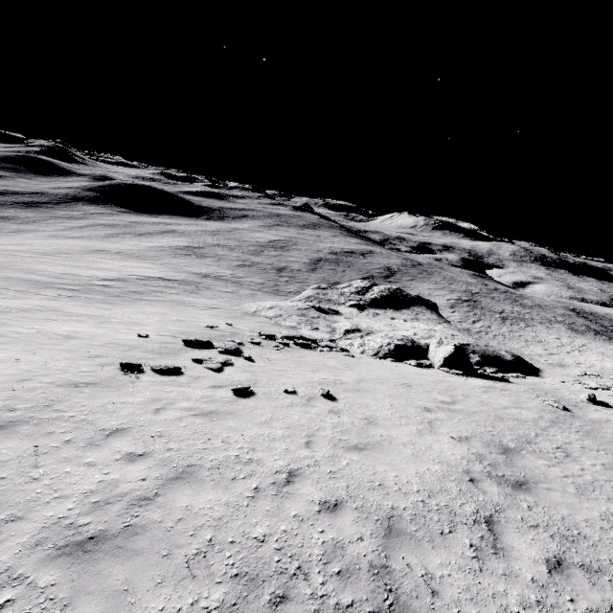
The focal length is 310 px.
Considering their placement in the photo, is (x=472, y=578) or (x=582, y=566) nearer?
(x=472, y=578)

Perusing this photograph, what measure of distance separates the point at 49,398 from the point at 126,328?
9447mm

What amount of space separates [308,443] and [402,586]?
358 cm

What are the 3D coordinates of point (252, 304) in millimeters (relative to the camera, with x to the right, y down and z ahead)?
(-5998, -265, 33969)

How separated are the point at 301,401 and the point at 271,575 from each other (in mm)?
5939

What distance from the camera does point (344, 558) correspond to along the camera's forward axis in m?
4.96

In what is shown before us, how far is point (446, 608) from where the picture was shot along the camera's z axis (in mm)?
4492

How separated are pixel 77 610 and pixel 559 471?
11.0 meters

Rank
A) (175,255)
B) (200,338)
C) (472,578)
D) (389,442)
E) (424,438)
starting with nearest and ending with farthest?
(472,578)
(389,442)
(424,438)
(200,338)
(175,255)

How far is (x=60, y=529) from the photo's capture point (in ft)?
15.0

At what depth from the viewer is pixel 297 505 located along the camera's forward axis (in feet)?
19.1

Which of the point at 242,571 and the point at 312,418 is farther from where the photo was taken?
the point at 312,418

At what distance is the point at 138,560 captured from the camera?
4.33 metres

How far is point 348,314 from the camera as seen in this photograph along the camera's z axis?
3628cm

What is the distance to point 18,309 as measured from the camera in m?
16.5

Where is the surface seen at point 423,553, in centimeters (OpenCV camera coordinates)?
(203, 427, 531)

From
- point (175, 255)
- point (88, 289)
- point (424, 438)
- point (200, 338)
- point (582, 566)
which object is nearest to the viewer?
point (582, 566)

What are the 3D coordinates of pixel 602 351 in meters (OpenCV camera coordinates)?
(41.65, 6.26, 43.06)

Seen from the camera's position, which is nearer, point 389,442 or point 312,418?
point 389,442

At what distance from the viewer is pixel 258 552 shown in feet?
15.7

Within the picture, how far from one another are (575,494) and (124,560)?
9.85 metres

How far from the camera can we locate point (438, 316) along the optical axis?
40.1 m

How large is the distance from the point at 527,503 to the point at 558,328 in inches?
2452
